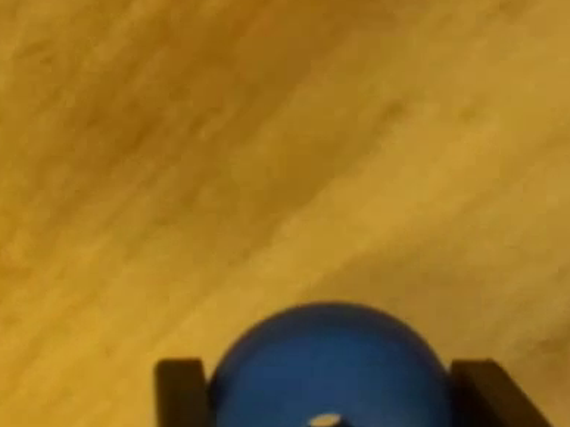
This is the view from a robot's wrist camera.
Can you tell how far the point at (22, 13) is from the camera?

7.1 inches

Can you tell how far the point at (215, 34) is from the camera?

7.3 inches

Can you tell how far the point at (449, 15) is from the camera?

7.3 inches

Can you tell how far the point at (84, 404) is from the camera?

8.2 inches

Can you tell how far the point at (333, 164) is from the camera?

7.7 inches

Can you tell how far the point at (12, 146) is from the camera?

7.4 inches

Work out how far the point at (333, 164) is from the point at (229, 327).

1.5 inches

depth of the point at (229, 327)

8.1 inches

